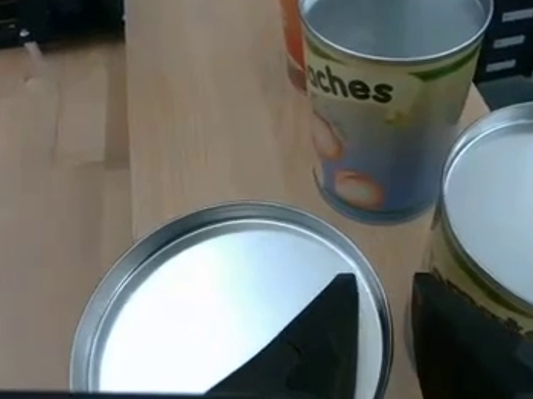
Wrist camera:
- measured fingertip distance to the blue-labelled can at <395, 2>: 122 mm
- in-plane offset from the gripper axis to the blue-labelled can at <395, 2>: right by 12 mm, up by 64 mm
